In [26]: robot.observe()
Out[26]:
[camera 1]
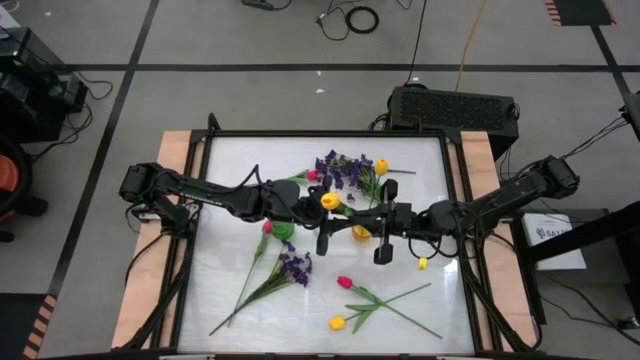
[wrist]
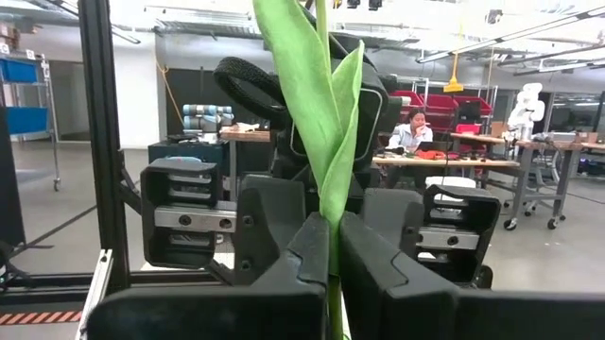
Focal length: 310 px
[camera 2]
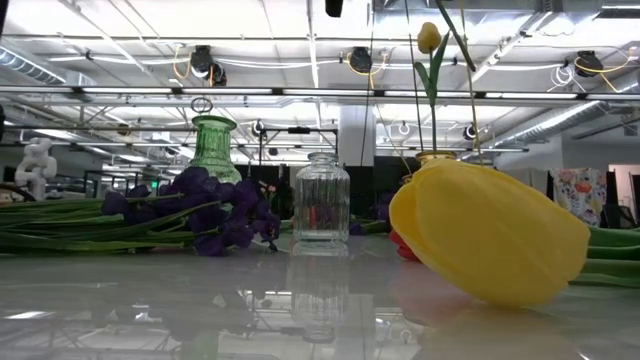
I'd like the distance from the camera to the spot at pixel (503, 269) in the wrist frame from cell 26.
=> about 248 centimeters
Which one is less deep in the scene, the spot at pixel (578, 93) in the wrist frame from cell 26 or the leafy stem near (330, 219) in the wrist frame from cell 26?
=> the leafy stem near (330, 219) in the wrist frame from cell 26
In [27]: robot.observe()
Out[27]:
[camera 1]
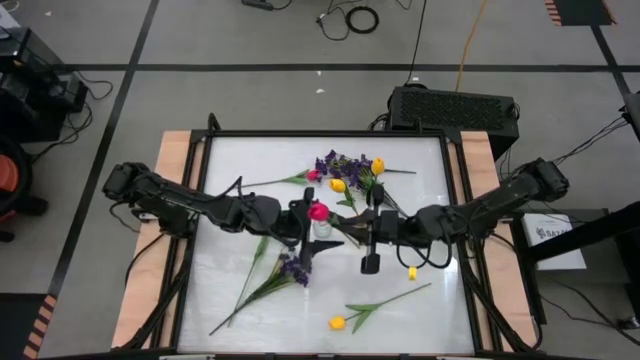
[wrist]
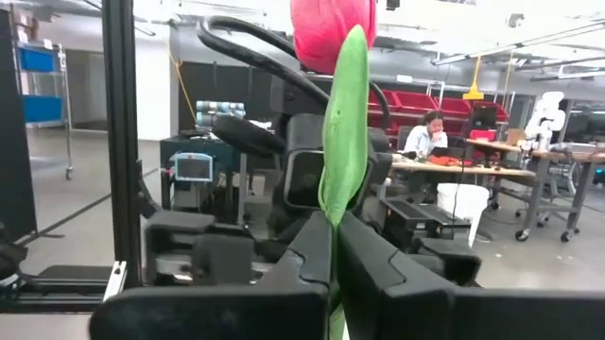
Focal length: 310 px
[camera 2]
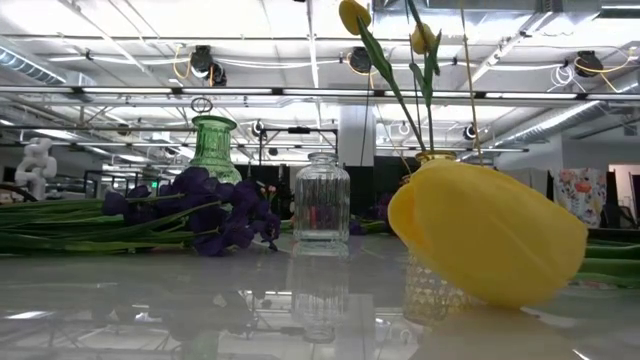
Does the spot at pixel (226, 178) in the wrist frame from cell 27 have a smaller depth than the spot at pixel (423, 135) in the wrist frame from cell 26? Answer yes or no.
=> yes
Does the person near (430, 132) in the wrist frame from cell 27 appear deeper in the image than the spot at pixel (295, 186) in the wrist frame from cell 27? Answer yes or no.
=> yes
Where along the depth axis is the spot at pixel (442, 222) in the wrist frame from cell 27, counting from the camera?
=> about 213 centimeters
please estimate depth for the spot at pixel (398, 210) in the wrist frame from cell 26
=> about 14 centimeters
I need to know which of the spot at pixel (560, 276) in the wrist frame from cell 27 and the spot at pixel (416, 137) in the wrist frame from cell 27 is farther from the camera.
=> the spot at pixel (416, 137) in the wrist frame from cell 27
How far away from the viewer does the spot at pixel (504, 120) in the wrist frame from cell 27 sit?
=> about 441 centimeters
